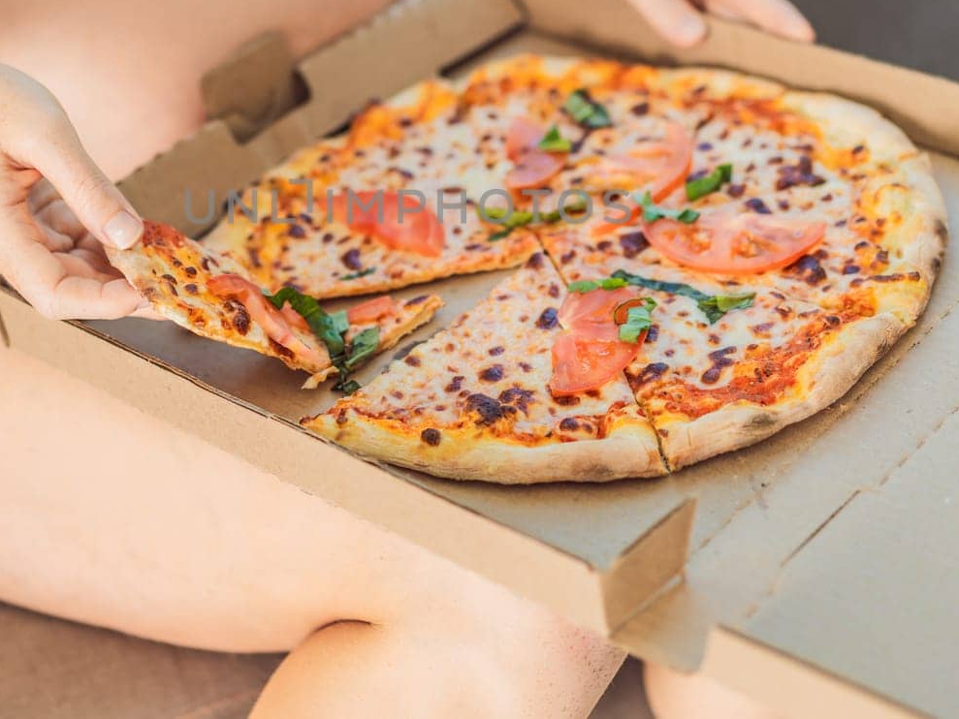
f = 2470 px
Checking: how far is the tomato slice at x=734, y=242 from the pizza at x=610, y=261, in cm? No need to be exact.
~5 cm
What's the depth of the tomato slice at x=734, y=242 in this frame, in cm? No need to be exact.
~91 cm
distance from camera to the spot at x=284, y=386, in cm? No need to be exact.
~88 cm
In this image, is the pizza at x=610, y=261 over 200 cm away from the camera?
nope
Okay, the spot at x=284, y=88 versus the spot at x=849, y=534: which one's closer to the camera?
the spot at x=849, y=534
